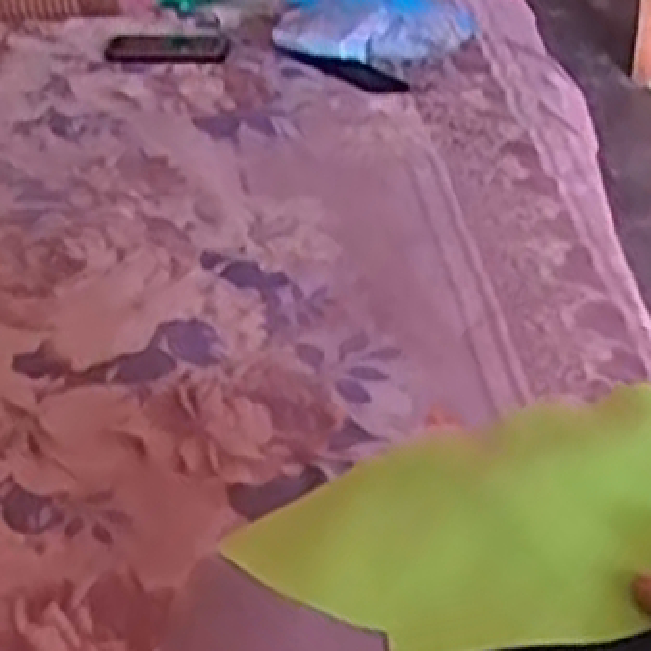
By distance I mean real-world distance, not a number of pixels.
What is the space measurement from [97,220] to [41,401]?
250 mm

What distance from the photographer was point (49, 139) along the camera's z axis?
1312 mm

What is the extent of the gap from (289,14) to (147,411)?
71.5cm

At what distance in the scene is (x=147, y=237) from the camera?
1.117 meters

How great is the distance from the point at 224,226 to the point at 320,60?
32.7 centimetres

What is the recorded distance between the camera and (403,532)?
17.53 inches

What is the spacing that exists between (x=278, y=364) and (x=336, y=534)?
0.537 meters

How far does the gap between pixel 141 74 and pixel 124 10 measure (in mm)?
149

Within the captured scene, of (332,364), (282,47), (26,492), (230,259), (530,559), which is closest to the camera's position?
(530,559)

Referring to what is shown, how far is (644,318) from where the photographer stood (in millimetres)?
1020

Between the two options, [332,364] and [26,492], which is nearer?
[26,492]

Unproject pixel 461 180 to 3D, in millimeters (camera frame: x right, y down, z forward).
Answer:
(128, -136, 1206)

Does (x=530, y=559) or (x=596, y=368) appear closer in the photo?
(x=530, y=559)

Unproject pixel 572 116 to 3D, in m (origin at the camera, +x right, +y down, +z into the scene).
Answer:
(0.261, -0.220, 1.348)

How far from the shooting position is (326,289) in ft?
3.473

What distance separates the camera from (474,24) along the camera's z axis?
1509mm

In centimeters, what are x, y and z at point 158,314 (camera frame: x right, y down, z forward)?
(-13.3, -0.8, 103.9)

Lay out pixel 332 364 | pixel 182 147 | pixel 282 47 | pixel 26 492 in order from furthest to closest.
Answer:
pixel 282 47, pixel 182 147, pixel 332 364, pixel 26 492

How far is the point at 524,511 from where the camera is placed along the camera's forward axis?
1.464 ft

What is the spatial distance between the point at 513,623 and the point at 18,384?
63.2cm

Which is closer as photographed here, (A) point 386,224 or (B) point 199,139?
(A) point 386,224

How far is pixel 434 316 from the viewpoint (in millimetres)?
1014

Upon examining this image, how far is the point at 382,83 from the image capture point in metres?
1.369
